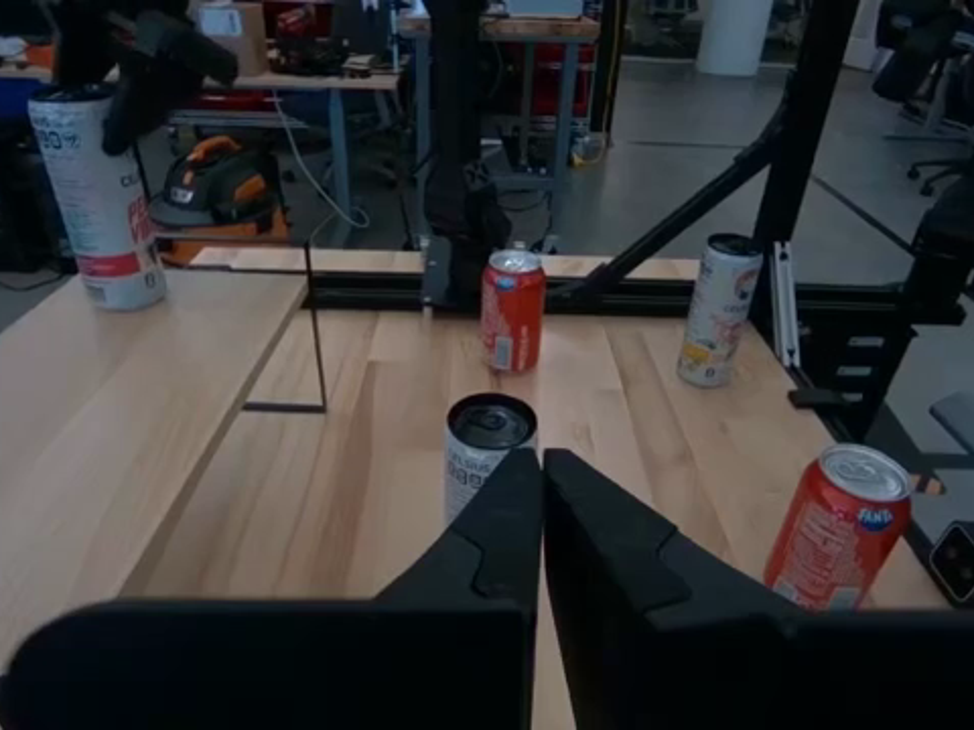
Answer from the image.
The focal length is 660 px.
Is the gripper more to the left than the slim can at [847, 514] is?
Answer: Yes
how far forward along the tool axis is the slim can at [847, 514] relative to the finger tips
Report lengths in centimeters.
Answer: Approx. 25 cm.
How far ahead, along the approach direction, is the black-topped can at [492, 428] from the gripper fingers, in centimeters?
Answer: Roughly 26 cm.
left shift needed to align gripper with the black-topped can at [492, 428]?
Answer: Yes
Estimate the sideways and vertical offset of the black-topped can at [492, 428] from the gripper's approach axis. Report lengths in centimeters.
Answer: Left by 1 cm, then down by 11 cm.
